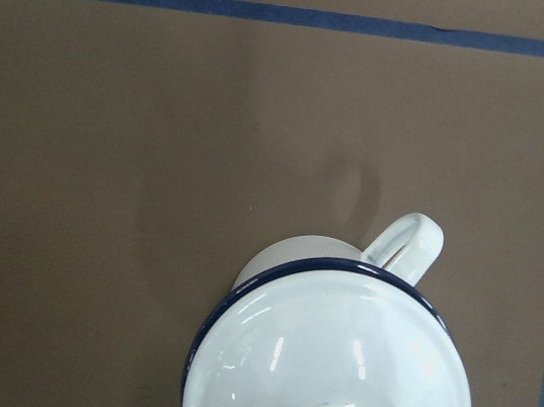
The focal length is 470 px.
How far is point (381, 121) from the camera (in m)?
0.276
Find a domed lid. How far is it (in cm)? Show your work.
Pixel: (329, 352)
Edge pixels: (326, 259), (326, 405)
Size in the image = 405 - 259 = 146 px
True size ≈ 5.0 cm
Distance = focal length × true size / size in the image = 470 × 5.0 / 146 = 16.1 cm
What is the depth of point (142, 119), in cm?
27.4
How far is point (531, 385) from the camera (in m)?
0.289
